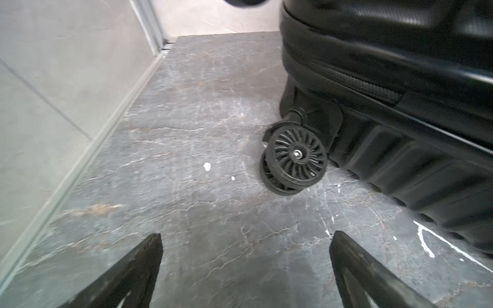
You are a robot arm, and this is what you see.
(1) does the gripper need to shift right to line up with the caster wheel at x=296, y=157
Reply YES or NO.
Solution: YES
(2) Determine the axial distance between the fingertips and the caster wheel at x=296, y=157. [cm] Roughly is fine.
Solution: about 6 cm
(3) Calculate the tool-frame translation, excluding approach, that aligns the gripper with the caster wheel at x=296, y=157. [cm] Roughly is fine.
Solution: 4 cm to the right, 2 cm up
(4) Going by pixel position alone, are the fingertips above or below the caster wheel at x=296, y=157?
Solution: below
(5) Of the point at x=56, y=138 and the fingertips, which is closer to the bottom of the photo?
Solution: the fingertips
